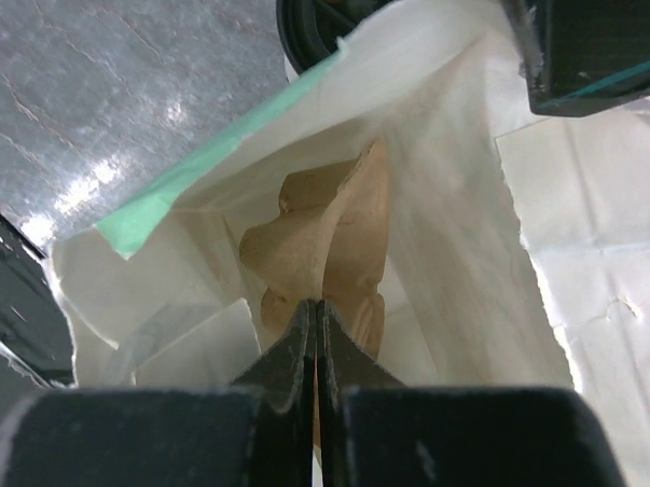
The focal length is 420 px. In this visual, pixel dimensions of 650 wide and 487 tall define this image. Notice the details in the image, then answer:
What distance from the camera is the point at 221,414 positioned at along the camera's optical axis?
3.2cm

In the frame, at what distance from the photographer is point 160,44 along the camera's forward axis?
304mm

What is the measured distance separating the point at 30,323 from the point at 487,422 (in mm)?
365

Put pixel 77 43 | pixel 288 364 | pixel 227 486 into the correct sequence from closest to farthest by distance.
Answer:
pixel 227 486
pixel 288 364
pixel 77 43

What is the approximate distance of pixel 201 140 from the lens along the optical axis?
0.316 meters

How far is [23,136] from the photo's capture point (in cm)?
29.7

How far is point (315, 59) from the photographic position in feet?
0.674

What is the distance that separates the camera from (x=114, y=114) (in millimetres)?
304

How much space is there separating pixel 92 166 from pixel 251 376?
28.6 centimetres

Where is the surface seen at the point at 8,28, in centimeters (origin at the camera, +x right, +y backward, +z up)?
(-21.8, -28.7, 14.8)

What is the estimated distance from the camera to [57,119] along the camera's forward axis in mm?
299

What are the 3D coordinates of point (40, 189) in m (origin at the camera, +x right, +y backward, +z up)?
(-0.207, -0.303, 0.040)

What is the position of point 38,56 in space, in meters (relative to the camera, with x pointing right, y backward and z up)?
(-0.201, -0.292, 0.131)

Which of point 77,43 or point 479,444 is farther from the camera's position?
point 77,43

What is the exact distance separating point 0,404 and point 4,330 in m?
0.058

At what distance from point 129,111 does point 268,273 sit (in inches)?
8.46

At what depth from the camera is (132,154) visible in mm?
310

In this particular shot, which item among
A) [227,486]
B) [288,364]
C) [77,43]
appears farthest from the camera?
[77,43]

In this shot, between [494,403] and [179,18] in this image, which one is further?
[179,18]

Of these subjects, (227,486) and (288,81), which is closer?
(227,486)

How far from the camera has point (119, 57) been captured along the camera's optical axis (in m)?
0.300

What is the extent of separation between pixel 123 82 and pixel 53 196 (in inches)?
3.85

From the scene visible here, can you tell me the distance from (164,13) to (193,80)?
50 millimetres
